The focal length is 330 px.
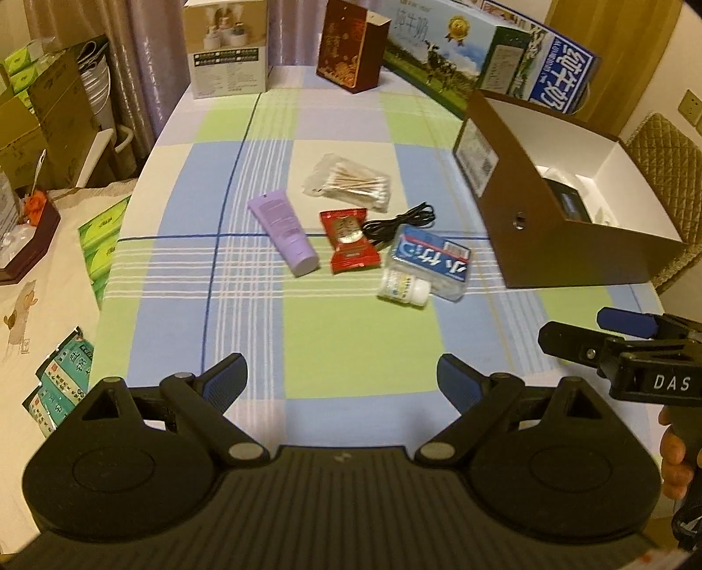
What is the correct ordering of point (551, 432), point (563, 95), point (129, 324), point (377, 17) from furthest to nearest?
point (563, 95) > point (377, 17) > point (129, 324) > point (551, 432)

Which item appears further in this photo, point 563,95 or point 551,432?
point 563,95

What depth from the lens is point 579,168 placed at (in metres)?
0.480

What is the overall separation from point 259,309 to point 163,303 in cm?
9.9

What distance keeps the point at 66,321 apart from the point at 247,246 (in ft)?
1.762

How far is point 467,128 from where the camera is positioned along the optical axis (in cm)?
40.0

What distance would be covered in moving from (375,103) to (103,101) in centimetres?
120.0

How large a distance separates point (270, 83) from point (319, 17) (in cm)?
91.6

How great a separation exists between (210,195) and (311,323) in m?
0.204

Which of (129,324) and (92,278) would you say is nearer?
(129,324)

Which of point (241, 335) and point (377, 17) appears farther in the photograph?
point (377, 17)

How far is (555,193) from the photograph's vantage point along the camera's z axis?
0.377 meters

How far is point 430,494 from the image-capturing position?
0.157ft

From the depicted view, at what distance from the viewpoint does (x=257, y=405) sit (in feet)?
0.821

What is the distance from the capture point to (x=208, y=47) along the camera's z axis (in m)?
0.397

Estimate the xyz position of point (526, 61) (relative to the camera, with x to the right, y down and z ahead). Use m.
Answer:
(0.388, -0.463, 0.498)

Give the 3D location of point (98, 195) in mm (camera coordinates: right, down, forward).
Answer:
(-667, -229, 688)

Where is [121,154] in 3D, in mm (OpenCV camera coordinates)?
(-997, -561, 1152)

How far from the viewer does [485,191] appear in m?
0.376

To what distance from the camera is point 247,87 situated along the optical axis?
48.1 cm

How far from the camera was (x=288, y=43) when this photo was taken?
1.141 m

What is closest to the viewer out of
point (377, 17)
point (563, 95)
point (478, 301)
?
point (478, 301)

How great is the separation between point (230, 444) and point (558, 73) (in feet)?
2.480
